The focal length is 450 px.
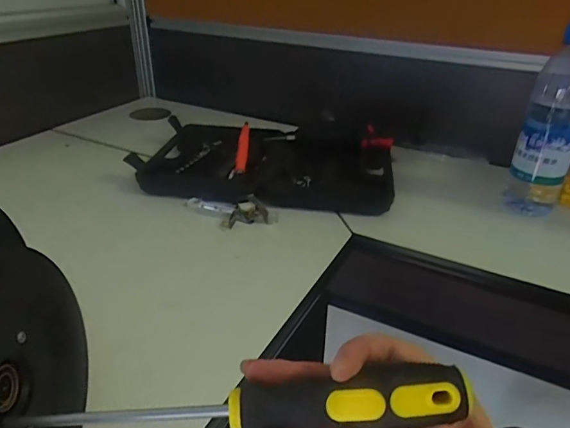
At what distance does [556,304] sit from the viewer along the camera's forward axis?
0.452 metres

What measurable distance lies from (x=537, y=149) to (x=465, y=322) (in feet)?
0.712

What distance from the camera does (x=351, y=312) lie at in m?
0.634

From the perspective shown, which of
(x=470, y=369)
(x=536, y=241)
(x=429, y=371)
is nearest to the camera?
(x=429, y=371)

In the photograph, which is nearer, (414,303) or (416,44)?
(414,303)

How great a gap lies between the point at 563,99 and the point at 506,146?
148 mm

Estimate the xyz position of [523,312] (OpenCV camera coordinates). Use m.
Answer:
(0.252, 0.104, 0.478)

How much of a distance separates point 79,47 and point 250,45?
30.8cm

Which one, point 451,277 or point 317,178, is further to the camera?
point 317,178

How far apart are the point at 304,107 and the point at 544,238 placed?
50.7 centimetres

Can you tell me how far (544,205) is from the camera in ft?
1.862

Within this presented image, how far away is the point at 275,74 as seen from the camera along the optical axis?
85.9 centimetres

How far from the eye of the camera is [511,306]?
1.578 feet

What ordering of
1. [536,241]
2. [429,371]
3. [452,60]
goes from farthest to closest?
[452,60] → [536,241] → [429,371]

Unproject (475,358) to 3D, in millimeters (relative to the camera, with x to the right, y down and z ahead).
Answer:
(240, 181, 569)

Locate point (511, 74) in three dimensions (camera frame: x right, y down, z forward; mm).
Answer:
(313, -193, 625)

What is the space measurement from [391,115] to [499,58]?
178mm

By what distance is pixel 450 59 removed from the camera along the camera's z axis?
0.656m

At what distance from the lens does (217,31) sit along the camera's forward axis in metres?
0.858

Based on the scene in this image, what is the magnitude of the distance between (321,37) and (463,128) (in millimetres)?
266

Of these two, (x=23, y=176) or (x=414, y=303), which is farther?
(x=23, y=176)

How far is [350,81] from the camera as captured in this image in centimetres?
76.5

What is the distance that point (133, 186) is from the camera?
607mm
